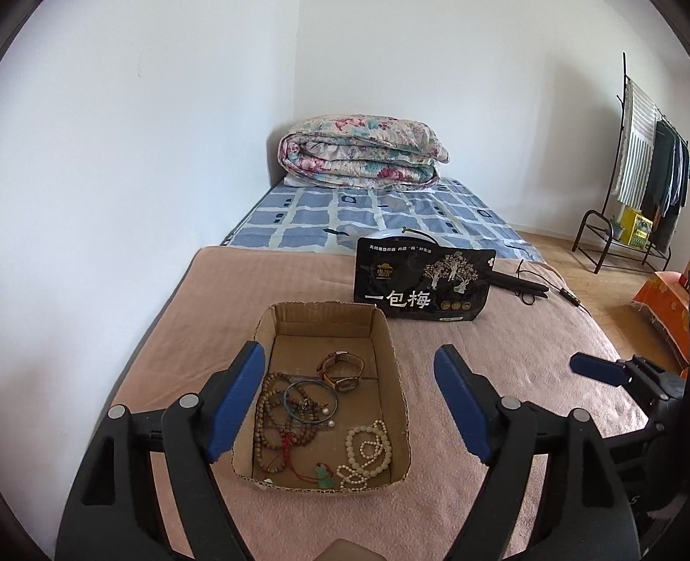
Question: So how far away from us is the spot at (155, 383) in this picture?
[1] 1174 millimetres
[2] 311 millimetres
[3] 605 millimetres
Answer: [2]

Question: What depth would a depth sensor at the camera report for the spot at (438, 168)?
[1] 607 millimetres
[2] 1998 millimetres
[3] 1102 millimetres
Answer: [3]

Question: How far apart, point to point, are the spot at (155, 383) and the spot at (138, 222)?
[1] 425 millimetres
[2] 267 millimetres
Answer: [2]

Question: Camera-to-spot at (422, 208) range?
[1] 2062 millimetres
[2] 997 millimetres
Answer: [2]

